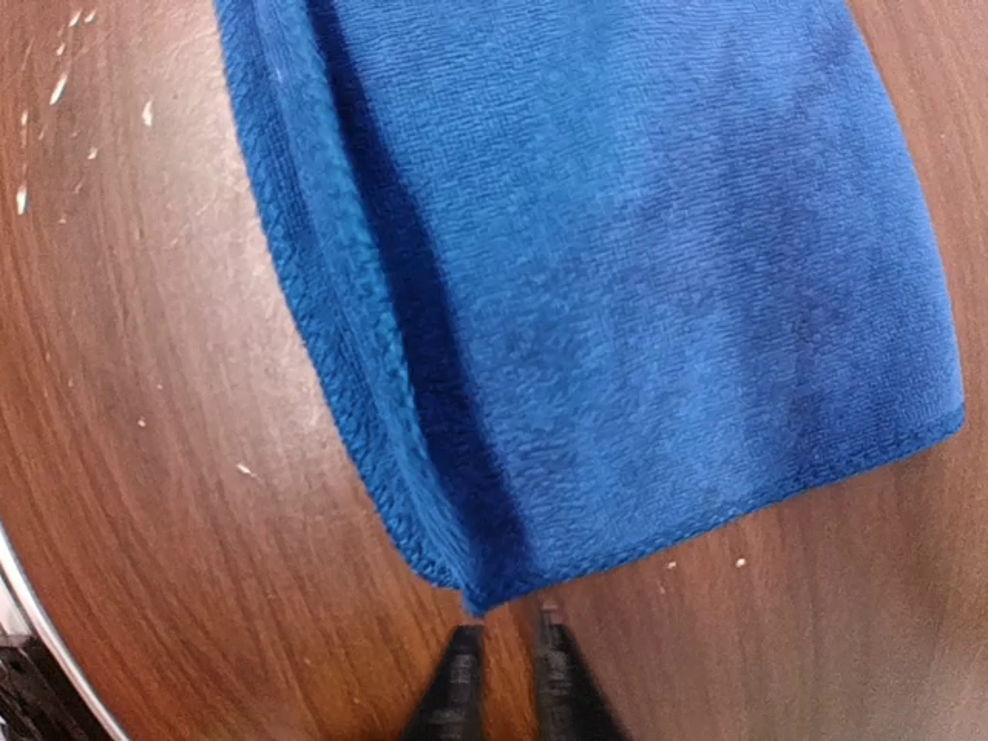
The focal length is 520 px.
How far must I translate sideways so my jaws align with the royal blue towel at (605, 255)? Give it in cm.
1.9 cm to the right
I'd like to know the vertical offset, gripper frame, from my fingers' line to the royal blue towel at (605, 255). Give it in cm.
6.7 cm up
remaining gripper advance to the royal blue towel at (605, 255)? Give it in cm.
about 3.8 cm
